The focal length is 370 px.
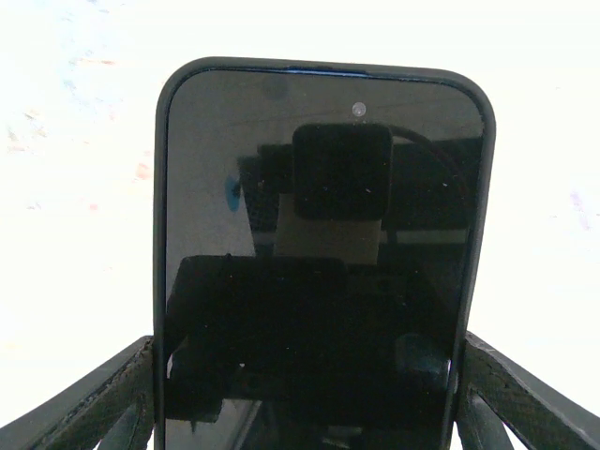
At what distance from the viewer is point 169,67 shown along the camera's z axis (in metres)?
0.25

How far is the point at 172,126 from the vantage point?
0.320 ft

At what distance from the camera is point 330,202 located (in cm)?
9.0

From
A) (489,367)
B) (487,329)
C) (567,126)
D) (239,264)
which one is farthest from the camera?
(567,126)

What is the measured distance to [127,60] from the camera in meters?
0.24

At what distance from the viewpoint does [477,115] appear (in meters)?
0.09

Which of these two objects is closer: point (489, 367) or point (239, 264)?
point (489, 367)

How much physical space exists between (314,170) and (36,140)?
0.22m

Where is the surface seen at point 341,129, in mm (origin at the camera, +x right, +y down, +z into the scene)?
(10, -23, 88)

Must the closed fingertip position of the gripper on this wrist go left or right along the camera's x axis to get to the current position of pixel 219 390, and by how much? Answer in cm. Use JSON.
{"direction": "left", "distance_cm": 2.2}

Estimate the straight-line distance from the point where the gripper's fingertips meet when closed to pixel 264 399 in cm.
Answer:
1.6

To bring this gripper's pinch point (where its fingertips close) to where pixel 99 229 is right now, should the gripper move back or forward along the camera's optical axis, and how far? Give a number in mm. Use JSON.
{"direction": "forward", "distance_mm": 131}

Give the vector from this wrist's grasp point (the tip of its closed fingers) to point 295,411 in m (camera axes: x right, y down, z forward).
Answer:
(-0.002, 0.015, 0.000)

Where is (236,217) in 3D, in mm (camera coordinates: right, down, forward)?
(-16, -2, 94)

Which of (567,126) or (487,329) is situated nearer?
(487,329)

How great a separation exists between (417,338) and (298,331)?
0.03 meters

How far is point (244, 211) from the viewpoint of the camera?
94 millimetres

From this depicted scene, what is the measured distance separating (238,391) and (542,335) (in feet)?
0.86

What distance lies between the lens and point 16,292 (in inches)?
8.44

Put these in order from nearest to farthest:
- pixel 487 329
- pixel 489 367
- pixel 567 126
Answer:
pixel 489 367 → pixel 487 329 → pixel 567 126

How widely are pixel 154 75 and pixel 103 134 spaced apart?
52mm

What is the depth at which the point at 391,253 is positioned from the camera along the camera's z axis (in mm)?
90

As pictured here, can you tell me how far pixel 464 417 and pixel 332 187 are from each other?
2.45 inches

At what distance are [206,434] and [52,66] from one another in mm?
250

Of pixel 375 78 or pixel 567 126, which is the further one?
pixel 567 126

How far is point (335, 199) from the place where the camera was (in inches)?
3.55

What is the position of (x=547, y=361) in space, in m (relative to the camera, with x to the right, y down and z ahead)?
(0.181, 0.098, 0.265)
